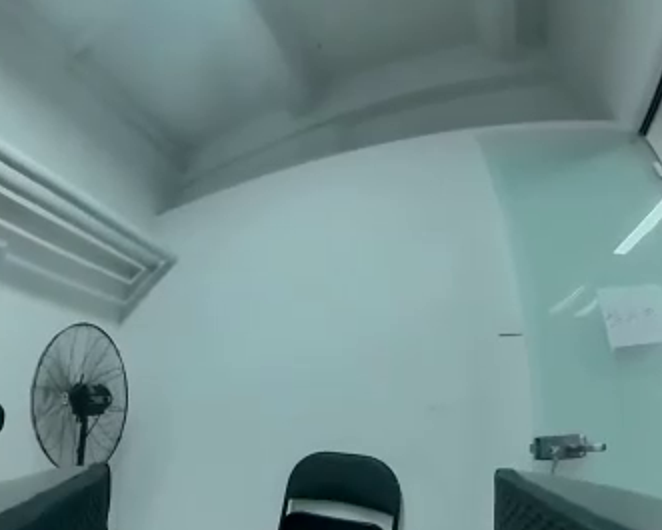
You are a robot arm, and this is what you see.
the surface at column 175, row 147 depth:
2.5 m
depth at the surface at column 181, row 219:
2.1 m
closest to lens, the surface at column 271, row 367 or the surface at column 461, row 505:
The surface at column 461, row 505
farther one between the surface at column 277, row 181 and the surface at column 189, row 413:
The surface at column 277, row 181
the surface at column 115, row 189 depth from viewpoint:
2.0 m
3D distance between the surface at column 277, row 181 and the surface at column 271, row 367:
1.1 m
